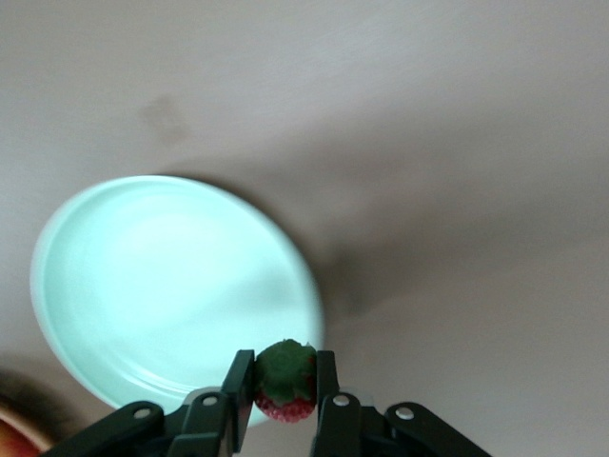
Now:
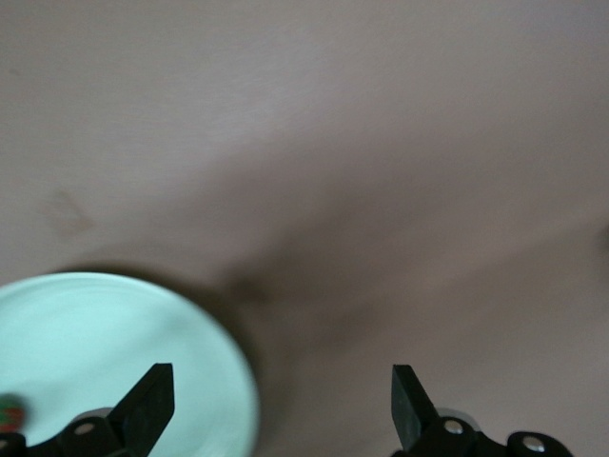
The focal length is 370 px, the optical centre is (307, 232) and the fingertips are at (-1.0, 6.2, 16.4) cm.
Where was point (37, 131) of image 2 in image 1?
[148, 34]
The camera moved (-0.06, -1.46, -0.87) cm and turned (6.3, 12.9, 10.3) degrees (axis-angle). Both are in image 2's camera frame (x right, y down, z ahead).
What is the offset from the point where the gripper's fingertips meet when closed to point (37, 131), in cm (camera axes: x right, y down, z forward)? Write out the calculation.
Match in image 1: (148, 34)
Lens distortion: small, but the parallax is too slight for a reliable depth
Depth by eye ≈ 21.5 cm
Right of the camera ≈ -15.9 cm
Down from the camera ≈ -5.9 cm
Offset = (right, down, depth) − fingertips = (-15.9, -5.9, 21.5) − (-1.0, 6.2, 16.4) = (-14.9, -12.1, 5.1) cm
Would the fingertips close on that exact spot? no
